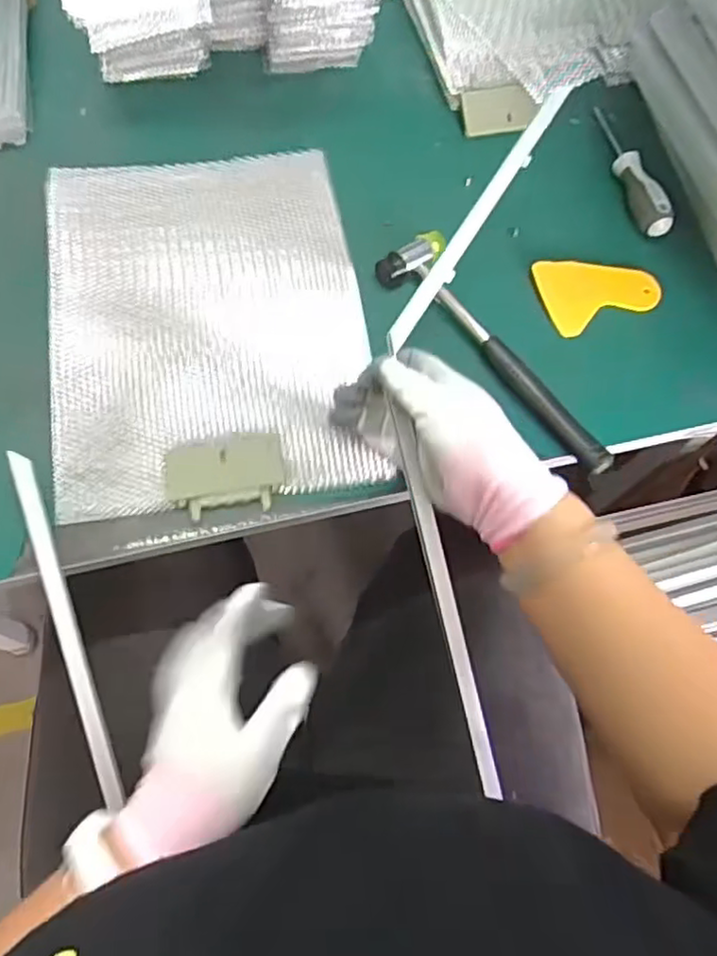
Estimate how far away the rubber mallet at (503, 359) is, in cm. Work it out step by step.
Edge pixels: (399, 247), (612, 462)
Physical size parallel to the image plane ≈ 24.3 cm
Apparent size = √((612 - 399)² + (462 - 247)²) = 303 px
Focal length ≈ 670 px
Distance = focal length × physical size / apparent size = 670 × 24.3 / 303 = 53.7 cm
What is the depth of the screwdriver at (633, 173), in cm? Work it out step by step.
Edge pixels: (598, 107), (663, 237)
Physical size parallel to the image plane ≈ 13.2 cm
Apparent size = √((663 - 598)² + (237 - 107)²) = 145 px
Distance = focal length × physical size / apparent size = 670 × 13.2 / 145 = 61.0 cm
